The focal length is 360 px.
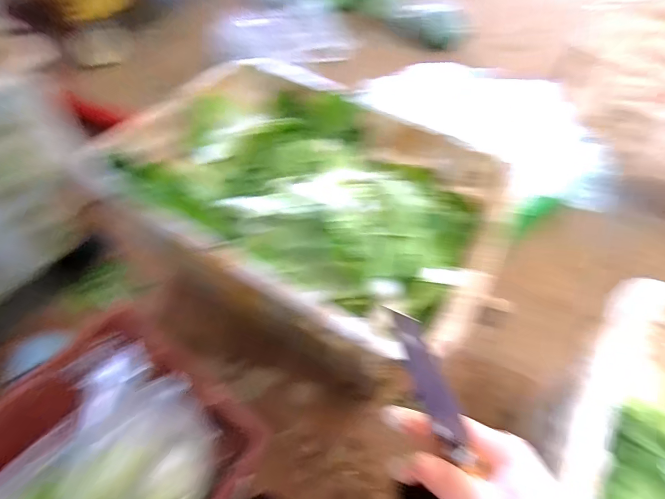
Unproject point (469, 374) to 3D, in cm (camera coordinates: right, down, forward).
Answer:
(28.4, 26.0, 74.8)

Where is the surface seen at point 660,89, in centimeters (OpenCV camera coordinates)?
(85.6, -41.7, 93.7)

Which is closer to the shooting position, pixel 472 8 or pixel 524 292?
pixel 524 292

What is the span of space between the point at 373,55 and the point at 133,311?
1656 millimetres

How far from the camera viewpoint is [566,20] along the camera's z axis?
1.43m

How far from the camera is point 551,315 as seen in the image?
90.8 cm

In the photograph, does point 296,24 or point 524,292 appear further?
point 296,24

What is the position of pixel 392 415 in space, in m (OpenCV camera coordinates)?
(0.046, 0.129, 0.280)

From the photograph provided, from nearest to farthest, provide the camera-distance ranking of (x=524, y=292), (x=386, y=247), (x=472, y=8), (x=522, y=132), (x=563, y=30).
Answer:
(x=386, y=247) → (x=524, y=292) → (x=522, y=132) → (x=563, y=30) → (x=472, y=8)

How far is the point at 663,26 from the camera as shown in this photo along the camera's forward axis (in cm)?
122.3

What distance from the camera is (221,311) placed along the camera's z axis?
0.73 meters

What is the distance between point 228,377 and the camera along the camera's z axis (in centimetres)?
70.6

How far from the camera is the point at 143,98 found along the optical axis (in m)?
1.60

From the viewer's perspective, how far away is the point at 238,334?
0.77m

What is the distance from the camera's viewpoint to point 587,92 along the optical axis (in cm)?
104.1

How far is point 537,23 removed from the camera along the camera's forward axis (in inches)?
61.56

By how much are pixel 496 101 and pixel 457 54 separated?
92.0 cm

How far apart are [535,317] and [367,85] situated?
0.80 metres

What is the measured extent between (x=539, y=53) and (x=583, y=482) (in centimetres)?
178.6

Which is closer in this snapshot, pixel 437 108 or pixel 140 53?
pixel 437 108

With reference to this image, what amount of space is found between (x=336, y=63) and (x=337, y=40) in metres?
0.10

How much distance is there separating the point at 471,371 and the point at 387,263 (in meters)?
0.35

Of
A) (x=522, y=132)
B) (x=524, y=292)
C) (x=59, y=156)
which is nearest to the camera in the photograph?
(x=59, y=156)
